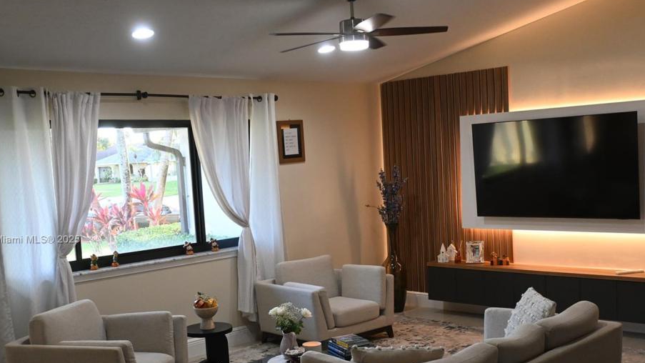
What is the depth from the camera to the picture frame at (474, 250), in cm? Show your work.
Edges: (474, 240), (474, 263)
True size parallel to the image plane ≈ 22.8 cm
Size in pixels = 263 - 240 = 23 px
Focal length ≈ 730 px
Distance = focal length · true size / size in pixels = 730 · 22.8 / 23 = 723.7 cm
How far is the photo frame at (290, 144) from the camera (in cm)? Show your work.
Edges: (289, 120), (292, 163)
True size parallel to the image plane ≈ 42.1 cm
Size in pixels = √((292 - 289)² + (163 - 120)²) = 43 px
Distance = focal length · true size / size in pixels = 730 · 42.1 / 43 = 714.7 cm
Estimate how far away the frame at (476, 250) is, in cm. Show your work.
Edges: (474, 240), (474, 263)
True size parallel to the image plane ≈ 22.8 cm
Size in pixels = 263 - 240 = 23 px
Distance = focal length · true size / size in pixels = 730 · 22.8 / 23 = 723.7 cm
